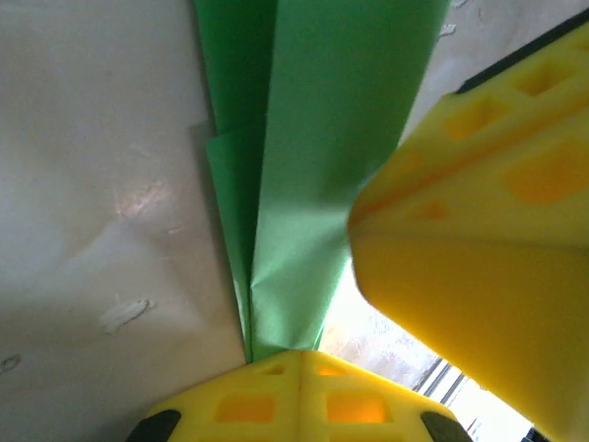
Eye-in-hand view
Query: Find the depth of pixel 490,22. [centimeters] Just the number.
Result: 10.8
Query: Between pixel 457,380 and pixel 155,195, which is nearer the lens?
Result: pixel 155,195
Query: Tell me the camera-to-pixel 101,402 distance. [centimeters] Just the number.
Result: 6.0
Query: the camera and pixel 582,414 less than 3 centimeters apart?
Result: no
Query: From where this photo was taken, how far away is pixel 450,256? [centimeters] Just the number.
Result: 4.8
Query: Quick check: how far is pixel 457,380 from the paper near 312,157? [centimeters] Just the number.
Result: 19.6
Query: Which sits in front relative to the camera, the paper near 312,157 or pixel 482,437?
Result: paper near 312,157
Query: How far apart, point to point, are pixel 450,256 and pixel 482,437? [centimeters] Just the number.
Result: 36.1
